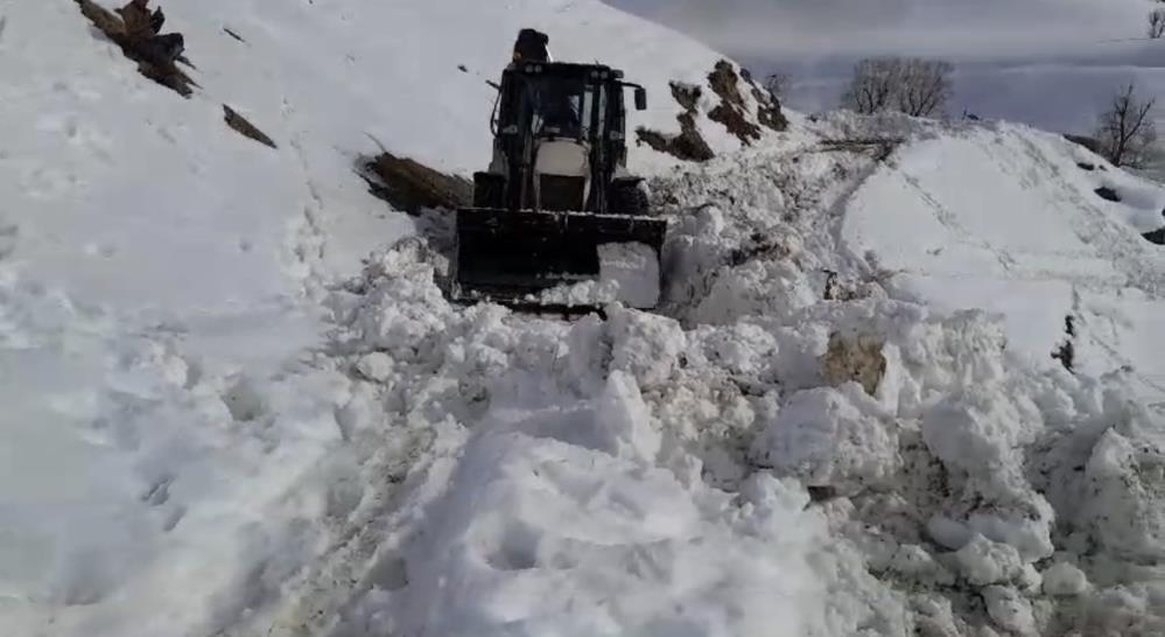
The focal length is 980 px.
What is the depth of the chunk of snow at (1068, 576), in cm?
434.0
